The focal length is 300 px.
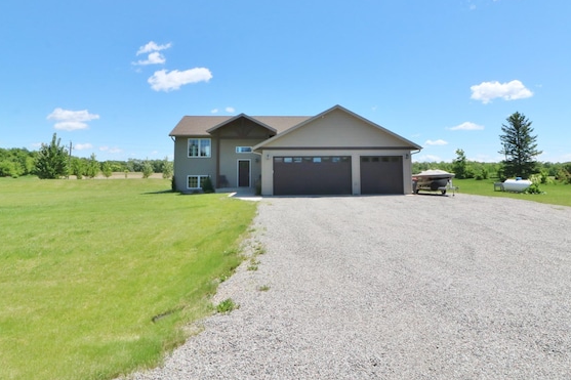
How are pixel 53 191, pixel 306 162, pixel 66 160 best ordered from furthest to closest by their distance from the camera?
pixel 66 160 > pixel 53 191 > pixel 306 162

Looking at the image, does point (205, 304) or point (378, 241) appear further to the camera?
point (378, 241)

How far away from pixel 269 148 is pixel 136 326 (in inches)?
568

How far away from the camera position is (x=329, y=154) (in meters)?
18.3

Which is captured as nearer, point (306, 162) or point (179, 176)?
point (306, 162)

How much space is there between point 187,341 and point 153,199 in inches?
654

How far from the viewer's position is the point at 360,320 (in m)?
3.64

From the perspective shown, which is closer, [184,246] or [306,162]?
[184,246]

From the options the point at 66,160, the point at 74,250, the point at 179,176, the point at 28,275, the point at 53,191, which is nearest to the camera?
the point at 28,275

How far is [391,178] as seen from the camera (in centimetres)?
1865

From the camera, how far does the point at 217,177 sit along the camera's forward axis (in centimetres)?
2211

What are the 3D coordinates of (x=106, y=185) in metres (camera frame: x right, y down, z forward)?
(-17.98, -0.44, 30.58)

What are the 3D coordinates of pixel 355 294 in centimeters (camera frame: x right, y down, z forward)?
(100, 150, 439)

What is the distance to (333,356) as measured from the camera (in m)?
2.93

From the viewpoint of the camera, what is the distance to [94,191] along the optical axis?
27429 mm

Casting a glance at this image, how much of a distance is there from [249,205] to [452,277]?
31.5 feet

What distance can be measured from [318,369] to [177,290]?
372 cm

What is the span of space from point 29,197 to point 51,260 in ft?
59.7

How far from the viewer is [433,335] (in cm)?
326

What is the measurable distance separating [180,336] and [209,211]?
9.35 meters

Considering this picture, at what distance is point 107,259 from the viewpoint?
7954 millimetres

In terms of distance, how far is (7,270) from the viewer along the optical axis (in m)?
7.36

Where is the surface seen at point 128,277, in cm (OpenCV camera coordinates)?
(-354, 196, 694)
